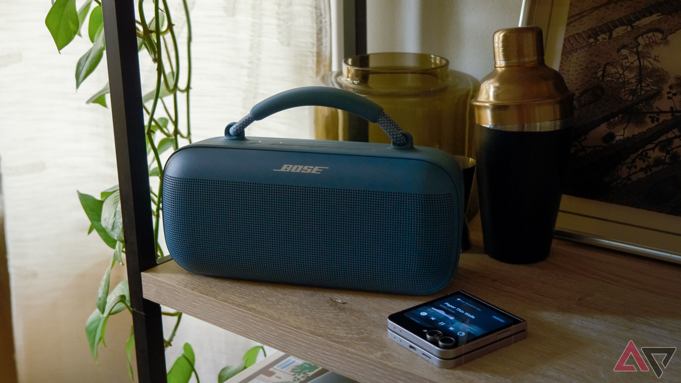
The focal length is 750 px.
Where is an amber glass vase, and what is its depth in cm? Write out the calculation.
Pixel: (403, 101)
Edges: (317, 84), (471, 107)
Size in the image = √((471 - 317)² + (107 - 84)²) = 156 px
Real size ≈ 16.5 cm
Depth = focal length · real size / size in the image = 750 · 16.5 / 156 = 79.3 cm
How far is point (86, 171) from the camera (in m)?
0.974
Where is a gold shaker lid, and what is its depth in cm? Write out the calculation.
Pixel: (521, 83)
Edges: (515, 28), (526, 123)
Size in the image = √((526 - 515)² + (123 - 28)²) = 96 px
Real size ≈ 8.5 cm
Depth = focal length · real size / size in the image = 750 · 8.5 / 96 = 66.4 cm
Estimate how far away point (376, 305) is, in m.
0.652
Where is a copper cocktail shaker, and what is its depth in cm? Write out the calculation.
Pixel: (521, 147)
Edges: (517, 261), (524, 26)
Size in the image = √((524 - 517)² + (261 - 26)²) = 235 px
Real size ≈ 21.3 cm
Depth = focal length · real size / size in the image = 750 · 21.3 / 235 = 68.0 cm
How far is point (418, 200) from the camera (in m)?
0.635
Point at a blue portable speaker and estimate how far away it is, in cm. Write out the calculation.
Pixel: (315, 205)
Edges: (164, 194), (462, 215)
Size in the image = √((462 - 164)² + (215 - 194)²) = 299 px
Real size ≈ 26.3 cm
Depth = focal length · real size / size in the image = 750 · 26.3 / 299 = 66.0 cm
